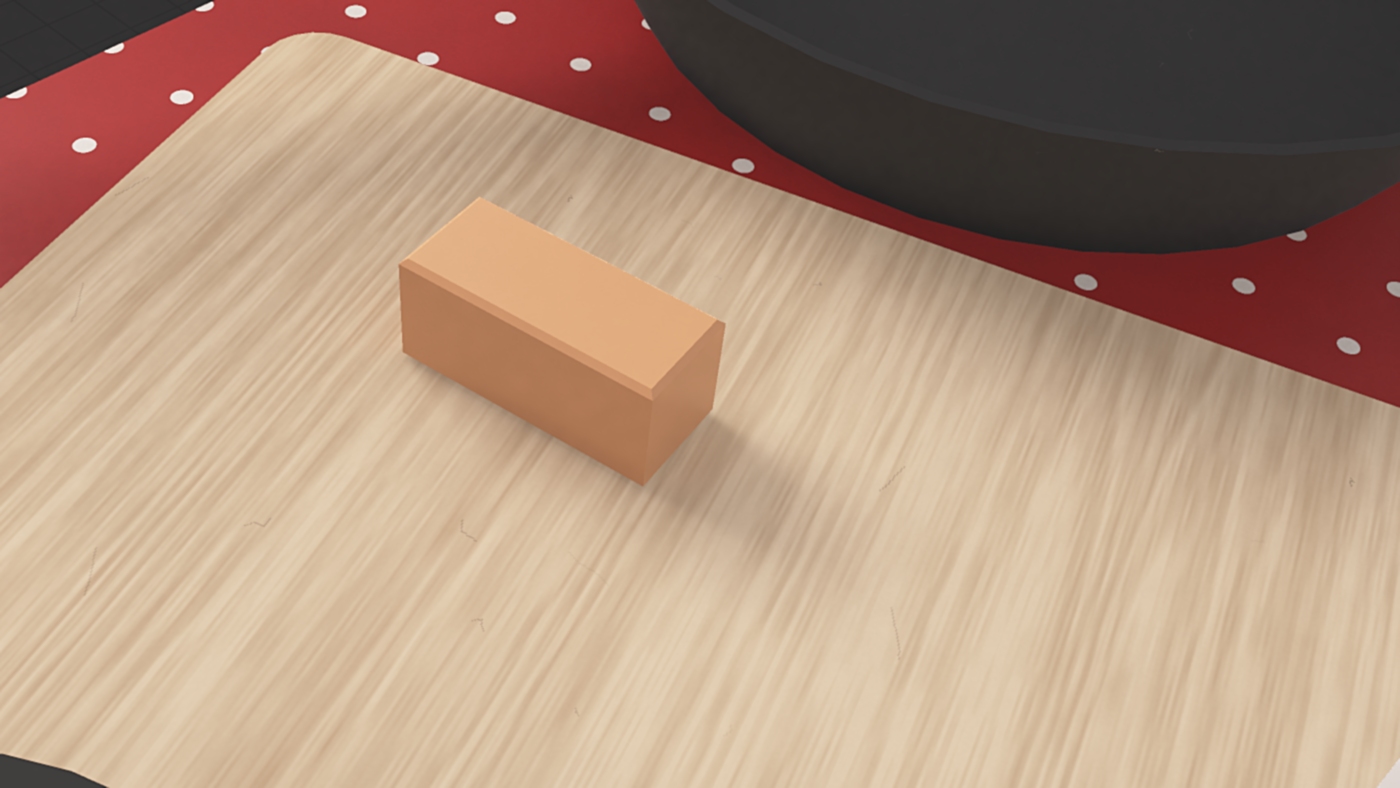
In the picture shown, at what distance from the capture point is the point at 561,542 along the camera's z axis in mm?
268

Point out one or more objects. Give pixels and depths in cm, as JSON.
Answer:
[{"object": "block", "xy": [560, 338], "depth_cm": 26.7}]

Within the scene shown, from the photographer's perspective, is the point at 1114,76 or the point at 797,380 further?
the point at 1114,76

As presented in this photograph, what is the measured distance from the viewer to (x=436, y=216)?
0.319 metres

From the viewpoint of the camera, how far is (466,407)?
286 millimetres

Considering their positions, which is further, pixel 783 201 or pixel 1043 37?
pixel 1043 37

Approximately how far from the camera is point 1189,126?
35.7 cm

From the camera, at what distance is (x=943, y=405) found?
29.8 cm

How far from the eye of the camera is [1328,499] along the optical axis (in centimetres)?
29.1

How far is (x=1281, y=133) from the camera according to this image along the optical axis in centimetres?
35.9

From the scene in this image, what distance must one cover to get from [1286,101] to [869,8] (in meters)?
0.095

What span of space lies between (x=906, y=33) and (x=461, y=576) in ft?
0.577

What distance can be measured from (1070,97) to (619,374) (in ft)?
0.486

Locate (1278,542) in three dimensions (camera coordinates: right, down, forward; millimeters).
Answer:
(99, 25, 284)

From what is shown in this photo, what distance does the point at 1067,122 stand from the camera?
0.354m

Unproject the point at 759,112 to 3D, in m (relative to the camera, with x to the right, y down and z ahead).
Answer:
(0.012, -0.056, 0.330)

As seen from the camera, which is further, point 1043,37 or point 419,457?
point 1043,37

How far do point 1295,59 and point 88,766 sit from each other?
0.296m
